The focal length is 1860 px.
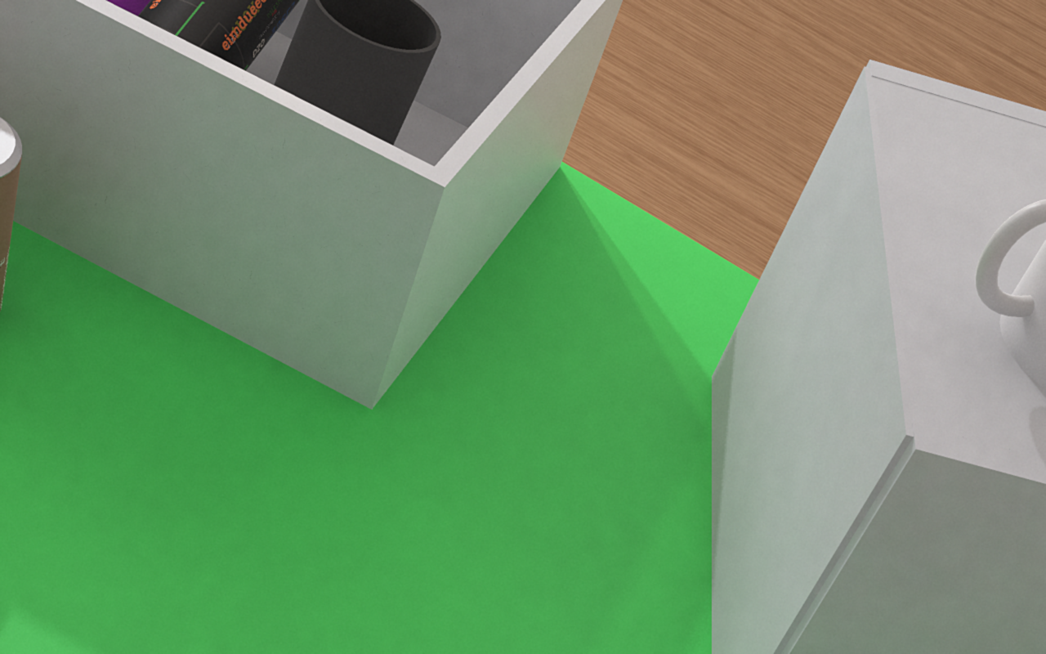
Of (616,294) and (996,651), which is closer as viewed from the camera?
(996,651)

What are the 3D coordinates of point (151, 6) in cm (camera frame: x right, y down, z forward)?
(-23.2, -20.0, 116.1)

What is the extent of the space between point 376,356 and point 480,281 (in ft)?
0.505

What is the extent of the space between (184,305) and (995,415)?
48.9cm

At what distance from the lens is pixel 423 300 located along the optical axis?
1070mm

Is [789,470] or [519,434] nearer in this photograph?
[789,470]

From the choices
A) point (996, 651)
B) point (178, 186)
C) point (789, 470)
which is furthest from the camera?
point (178, 186)

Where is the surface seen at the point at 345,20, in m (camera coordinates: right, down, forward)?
(-0.110, -0.189, 1.149)

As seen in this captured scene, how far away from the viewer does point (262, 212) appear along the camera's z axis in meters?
1.032

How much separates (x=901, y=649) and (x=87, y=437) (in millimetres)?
443

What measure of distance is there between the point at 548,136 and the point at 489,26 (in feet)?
0.336

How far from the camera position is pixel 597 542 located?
1056mm

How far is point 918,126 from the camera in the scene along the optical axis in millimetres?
1000

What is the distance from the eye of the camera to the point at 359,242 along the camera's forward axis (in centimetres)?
101.6

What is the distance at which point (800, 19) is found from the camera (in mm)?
3224

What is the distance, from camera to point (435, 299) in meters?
1.103

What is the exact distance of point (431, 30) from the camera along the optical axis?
112.7 centimetres

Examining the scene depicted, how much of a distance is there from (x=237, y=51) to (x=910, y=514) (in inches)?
21.66

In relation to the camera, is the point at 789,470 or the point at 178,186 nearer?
the point at 789,470

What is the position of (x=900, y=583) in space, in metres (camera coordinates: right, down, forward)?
(0.175, 0.118, 0.860)

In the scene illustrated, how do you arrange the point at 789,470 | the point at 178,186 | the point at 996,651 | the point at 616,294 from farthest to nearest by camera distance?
1. the point at 616,294
2. the point at 178,186
3. the point at 789,470
4. the point at 996,651

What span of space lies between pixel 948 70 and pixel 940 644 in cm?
248.7

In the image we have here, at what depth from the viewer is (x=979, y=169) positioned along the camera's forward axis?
3.234ft
